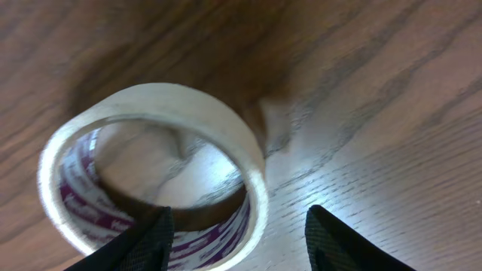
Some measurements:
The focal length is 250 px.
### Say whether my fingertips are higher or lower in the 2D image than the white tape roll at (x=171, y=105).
lower

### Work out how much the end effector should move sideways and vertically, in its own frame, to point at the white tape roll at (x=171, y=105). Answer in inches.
left 0.9in and up 1.8in

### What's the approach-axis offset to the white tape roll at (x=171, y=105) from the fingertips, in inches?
0.2in

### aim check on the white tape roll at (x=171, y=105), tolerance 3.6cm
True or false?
false

